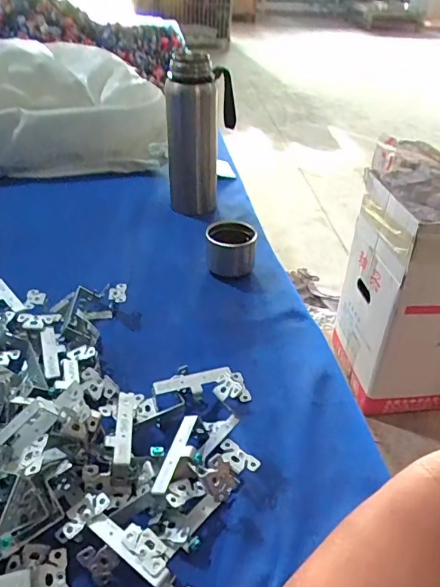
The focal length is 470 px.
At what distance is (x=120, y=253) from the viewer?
0.63m

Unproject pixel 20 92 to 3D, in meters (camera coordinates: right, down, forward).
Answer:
(-0.342, -0.344, 0.809)

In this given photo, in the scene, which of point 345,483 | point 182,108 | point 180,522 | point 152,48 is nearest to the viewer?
point 180,522

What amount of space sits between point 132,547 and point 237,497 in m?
0.09

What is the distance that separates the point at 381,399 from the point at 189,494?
0.93 m

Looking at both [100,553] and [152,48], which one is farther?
[152,48]

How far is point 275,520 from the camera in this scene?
0.34 meters

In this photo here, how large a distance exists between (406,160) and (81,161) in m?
0.75

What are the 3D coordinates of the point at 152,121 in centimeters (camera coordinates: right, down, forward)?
(-12.2, -30.8, 84.4)

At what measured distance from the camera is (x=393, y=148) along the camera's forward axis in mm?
1118

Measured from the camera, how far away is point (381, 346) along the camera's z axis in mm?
1075

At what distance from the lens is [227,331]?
51.2cm

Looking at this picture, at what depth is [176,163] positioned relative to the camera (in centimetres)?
69.9

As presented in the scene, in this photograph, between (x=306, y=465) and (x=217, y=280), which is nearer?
(x=306, y=465)

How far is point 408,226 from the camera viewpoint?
0.95 m

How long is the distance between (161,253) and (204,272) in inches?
3.05

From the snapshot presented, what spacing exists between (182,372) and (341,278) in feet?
5.07

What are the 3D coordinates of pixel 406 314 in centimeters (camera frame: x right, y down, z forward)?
(39.7, 4.4, 100.3)

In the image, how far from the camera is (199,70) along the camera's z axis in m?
0.63

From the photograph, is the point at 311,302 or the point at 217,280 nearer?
the point at 217,280

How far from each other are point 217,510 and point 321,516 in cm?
7.7

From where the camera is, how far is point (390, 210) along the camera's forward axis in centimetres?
98.3

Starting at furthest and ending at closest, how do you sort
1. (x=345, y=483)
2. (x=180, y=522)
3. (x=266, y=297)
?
1. (x=266, y=297)
2. (x=345, y=483)
3. (x=180, y=522)
